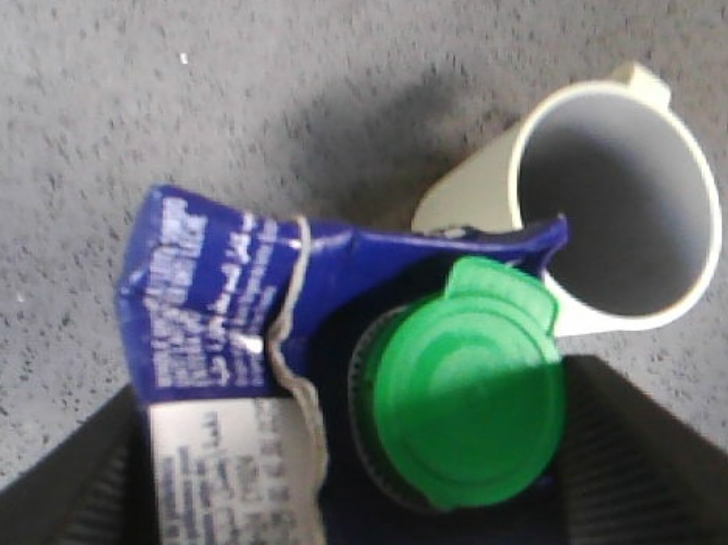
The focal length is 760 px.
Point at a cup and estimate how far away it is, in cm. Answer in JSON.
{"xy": [601, 156], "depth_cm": 29.8}
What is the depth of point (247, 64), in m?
0.338
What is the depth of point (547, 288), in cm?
11.3
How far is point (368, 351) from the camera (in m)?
0.104
